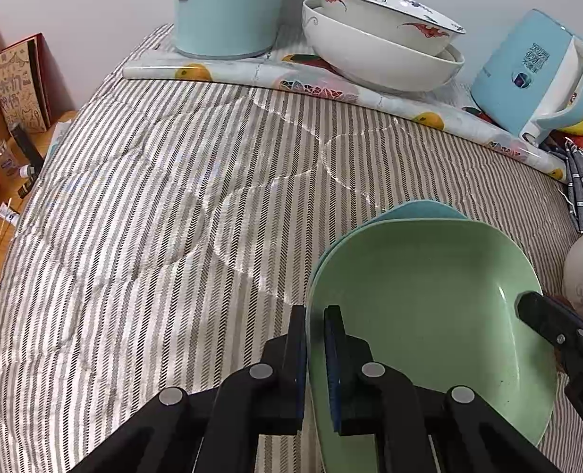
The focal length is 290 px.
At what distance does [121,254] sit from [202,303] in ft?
0.217

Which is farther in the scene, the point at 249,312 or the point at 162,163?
the point at 162,163

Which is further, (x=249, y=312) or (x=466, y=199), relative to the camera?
(x=466, y=199)

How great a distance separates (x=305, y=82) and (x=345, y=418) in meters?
0.269

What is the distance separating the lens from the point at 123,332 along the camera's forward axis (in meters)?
0.146

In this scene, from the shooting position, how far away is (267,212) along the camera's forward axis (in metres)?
0.198

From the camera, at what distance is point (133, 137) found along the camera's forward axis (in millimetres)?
212

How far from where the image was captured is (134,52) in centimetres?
27.5

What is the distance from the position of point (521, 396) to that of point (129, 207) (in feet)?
0.936

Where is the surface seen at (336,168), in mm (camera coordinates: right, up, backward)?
(35, 54, -226)

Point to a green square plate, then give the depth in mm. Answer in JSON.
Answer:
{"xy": [427, 309], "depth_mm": 143}

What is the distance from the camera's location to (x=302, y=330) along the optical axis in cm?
10.0

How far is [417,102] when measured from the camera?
0.265 metres

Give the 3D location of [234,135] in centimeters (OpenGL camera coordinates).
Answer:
(-4.8, 8.3, -22.6)

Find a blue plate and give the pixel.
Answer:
(418,211)

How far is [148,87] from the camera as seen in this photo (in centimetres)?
24.3

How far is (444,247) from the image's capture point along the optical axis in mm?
142

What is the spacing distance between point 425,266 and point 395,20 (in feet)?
0.718

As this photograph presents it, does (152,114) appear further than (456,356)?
Yes
